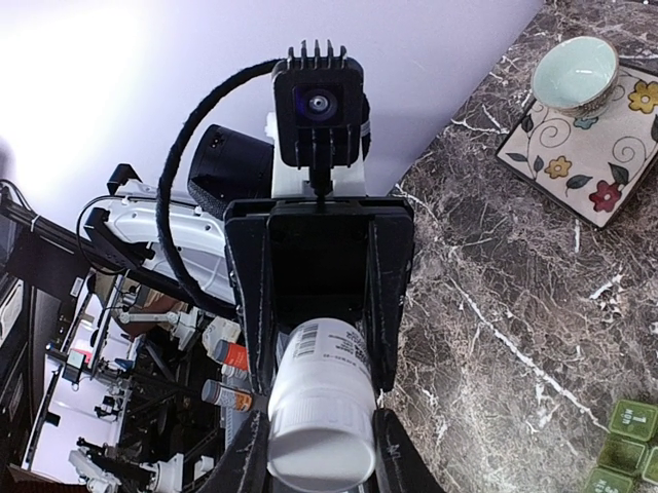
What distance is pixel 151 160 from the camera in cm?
60.9

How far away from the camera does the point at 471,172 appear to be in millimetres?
490

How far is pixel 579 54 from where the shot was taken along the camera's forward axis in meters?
0.306

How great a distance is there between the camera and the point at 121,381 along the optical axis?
2.697 metres

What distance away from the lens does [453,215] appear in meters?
0.487

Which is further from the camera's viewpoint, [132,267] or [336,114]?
[132,267]

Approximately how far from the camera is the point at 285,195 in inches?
7.51

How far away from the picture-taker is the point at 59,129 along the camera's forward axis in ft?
1.724

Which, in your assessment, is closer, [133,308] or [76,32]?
[76,32]

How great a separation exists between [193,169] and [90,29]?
0.484 metres

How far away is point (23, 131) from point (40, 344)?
560.6 cm

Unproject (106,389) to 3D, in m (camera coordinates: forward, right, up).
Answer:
(2.837, -2.092, -1.399)

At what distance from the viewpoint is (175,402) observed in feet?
9.452

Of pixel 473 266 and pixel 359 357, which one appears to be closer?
pixel 359 357

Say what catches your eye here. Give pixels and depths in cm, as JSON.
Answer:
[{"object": "patterned plate", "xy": [586, 154], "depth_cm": 31.6}]

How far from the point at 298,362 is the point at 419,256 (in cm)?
44.0

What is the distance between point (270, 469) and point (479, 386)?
0.333 meters

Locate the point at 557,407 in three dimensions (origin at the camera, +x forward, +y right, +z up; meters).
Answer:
(0.254, 0.222, -0.149)
